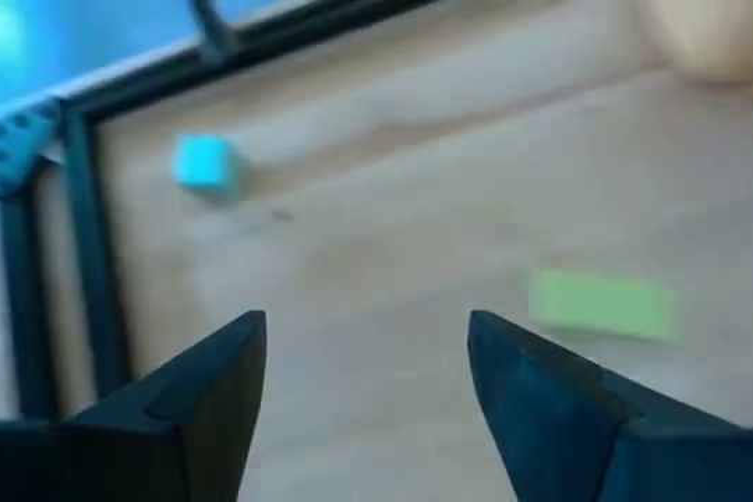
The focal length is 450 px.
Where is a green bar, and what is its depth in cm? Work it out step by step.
Pixel: (601, 303)
Endpoints: (598, 333), (605, 274)
Apparent size = sqrt((605 - 598)^2 + (333 - 274)^2) = 59 px
Actual size ≈ 3.4 cm
Distance = focal length * actual size / apparent size = 450 * 3.4 / 59 = 25.9 cm
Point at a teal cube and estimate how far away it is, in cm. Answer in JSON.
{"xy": [202, 165], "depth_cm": 28.9}
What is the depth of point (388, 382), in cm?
26.9
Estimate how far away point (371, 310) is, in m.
0.28
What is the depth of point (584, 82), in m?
0.29
